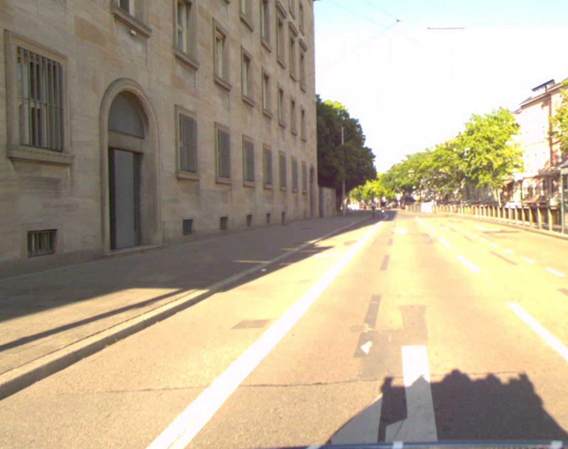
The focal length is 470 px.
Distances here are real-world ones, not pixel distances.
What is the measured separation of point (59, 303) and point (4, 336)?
179 centimetres

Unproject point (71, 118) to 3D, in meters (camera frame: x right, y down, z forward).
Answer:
(-4.56, -2.43, 12.11)

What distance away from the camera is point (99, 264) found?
1292 centimetres

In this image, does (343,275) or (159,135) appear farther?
(159,135)

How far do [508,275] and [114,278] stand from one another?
329 inches

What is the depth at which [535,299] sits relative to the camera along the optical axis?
272 inches

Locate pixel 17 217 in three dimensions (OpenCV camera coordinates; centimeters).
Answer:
(-490, -16, 1067)

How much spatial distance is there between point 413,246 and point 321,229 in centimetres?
1047

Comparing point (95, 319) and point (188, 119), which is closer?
point (95, 319)

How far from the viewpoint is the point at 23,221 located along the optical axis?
10.8 meters

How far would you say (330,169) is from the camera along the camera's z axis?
169 ft

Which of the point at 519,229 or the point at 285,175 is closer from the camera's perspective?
the point at 519,229

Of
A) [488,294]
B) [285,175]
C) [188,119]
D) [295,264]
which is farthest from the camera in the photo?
[285,175]

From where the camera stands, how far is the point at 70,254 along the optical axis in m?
12.1

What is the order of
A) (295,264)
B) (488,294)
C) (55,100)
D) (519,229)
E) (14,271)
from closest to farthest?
(488,294) → (14,271) → (55,100) → (295,264) → (519,229)

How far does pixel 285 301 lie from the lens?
8.49 m

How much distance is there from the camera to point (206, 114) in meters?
19.2

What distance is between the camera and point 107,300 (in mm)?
8888

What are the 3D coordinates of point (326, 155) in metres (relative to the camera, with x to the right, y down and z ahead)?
(5.43, -8.12, 55.73)

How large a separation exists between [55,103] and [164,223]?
5289 millimetres

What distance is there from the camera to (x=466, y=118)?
62.3 m

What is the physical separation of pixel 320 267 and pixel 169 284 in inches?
147

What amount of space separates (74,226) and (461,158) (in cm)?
6345
